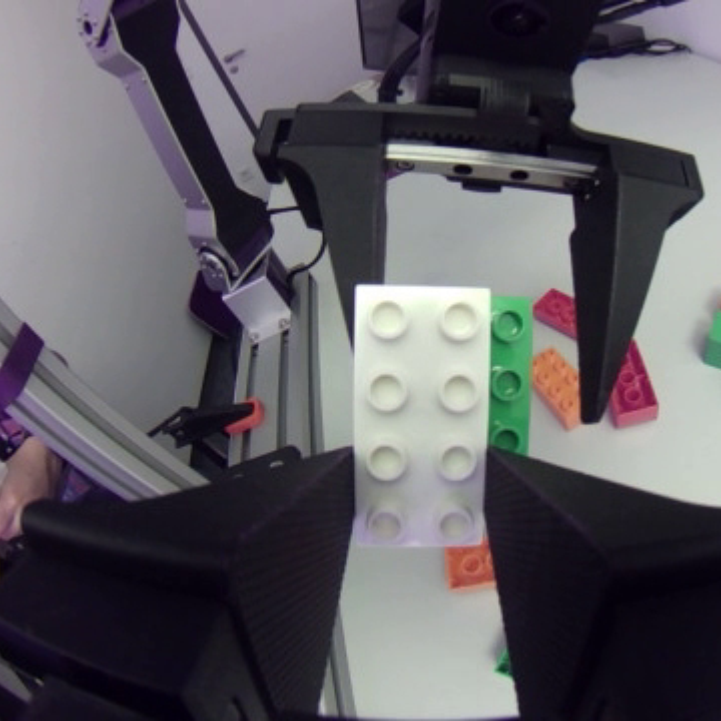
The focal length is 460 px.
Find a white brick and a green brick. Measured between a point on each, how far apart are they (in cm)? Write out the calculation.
White brick: at (417, 401), depth ≈ 10.7 cm
Green brick: at (509, 377), depth ≈ 12.2 cm
Difference in the image plane ≈ 2.5 cm
Depth difference = 12.2 − 10.7 = 1.5 cm
Total distance = √(difference in the image plane² + depth difference²) = √(2.5² + 1.5²) = 2.9 cm
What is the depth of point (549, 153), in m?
0.144
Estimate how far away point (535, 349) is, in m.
0.383
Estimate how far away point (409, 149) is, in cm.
14.3
